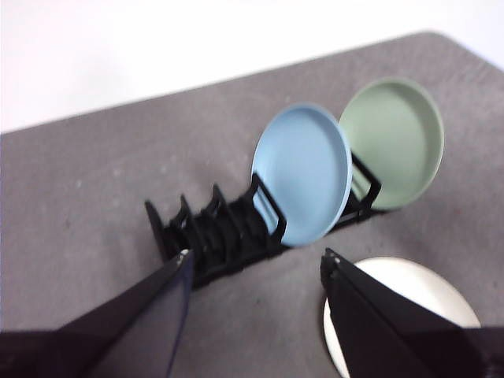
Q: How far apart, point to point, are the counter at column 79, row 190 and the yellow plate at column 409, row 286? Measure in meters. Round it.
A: My estimate is 0.55 meters.
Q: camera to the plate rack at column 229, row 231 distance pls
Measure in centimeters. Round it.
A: I'd estimate 55 centimeters.
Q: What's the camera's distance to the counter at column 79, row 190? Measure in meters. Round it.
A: I'd estimate 0.62 meters.
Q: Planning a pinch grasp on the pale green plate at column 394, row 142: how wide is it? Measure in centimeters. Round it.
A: Best guess: 15 centimeters.
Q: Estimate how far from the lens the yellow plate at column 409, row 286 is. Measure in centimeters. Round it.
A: About 52 centimeters.
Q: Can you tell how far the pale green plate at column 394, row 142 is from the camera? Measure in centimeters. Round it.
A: It's 57 centimeters away.
